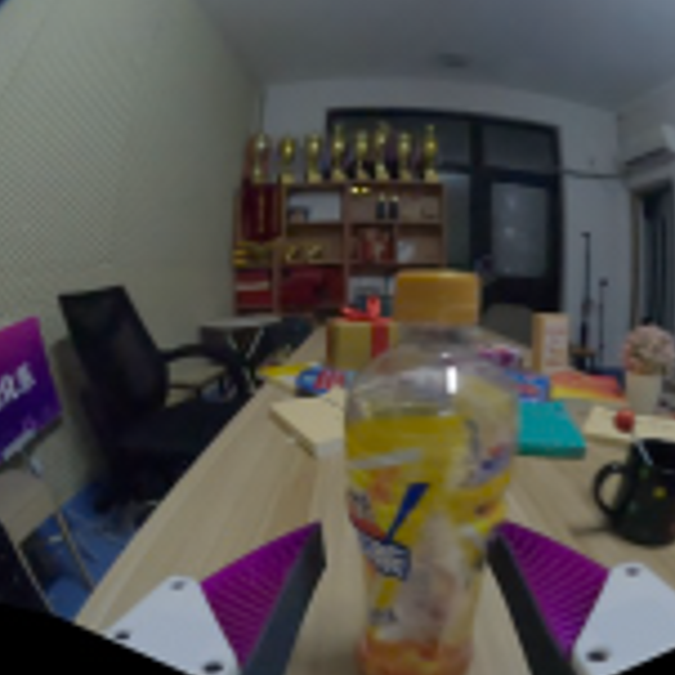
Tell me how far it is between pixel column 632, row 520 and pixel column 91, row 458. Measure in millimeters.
1919 millimeters

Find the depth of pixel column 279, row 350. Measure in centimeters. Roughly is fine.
283 centimeters

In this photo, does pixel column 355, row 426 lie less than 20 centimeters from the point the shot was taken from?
yes

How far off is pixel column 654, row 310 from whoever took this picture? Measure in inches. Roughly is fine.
111 inches

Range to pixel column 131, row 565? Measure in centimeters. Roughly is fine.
26 centimeters

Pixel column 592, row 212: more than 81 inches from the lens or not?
yes

